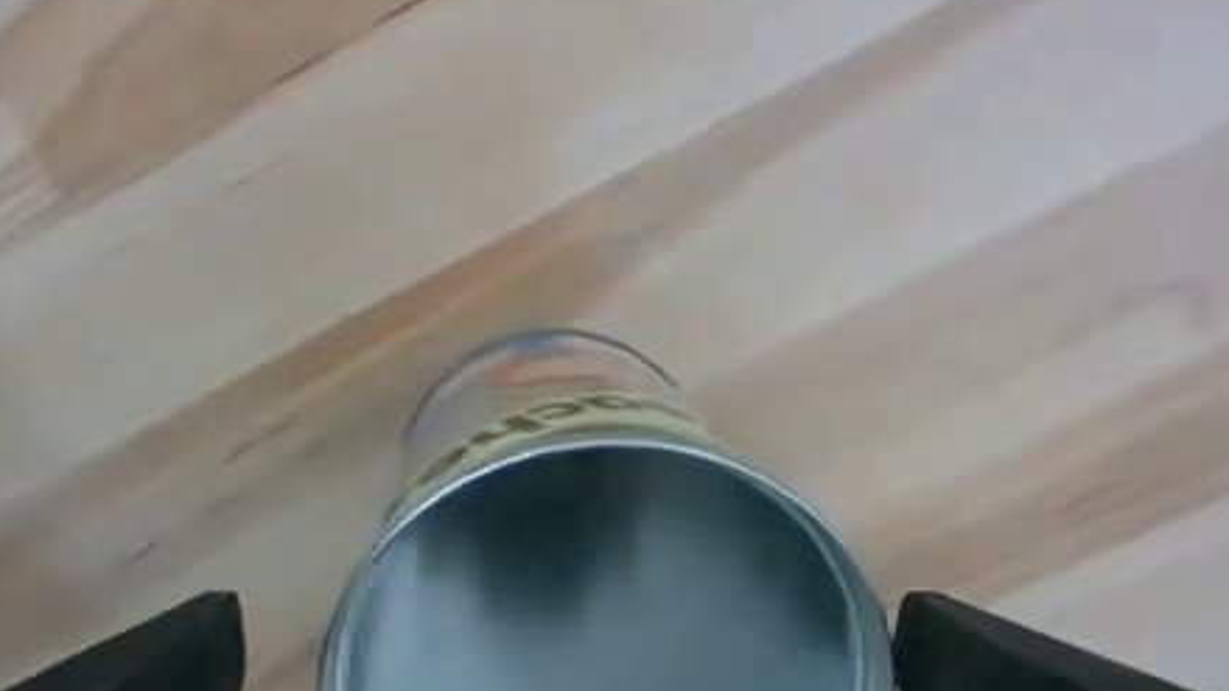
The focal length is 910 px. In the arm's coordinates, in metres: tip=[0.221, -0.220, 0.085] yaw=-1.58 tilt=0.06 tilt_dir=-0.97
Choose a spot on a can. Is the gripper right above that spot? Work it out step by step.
Can: at (603, 675)
Spot straight below the gripper: (576, 630)
Error right in the image ~ 0.003 m
Error up in the image ~ -0.006 m
Image right, in the arm's axes = (cos(yaw), sin(yaw)) = (cos(-1.58), sin(-1.58)) = (-0.009, -1.000)
Image up, in the arm's axes = (-sin(yaw), cos(yaw)) = (1.000, -0.009)
Move = error right * image right + error up * image up = 0.003 * (-0.009, -1.000) + (-0.006) * (1.000, -0.009) = (-0.006, -0.003) m
New position = tip + move = (0.221, -0.220) + (-0.006, -0.003) = (0.215, -0.223) m
Distance to move = sqrt((-0.006)**2 + (-0.003)**2) = 0.007 m
Lined up (within 0.02 m)? 0.007 < 0.02, so yes
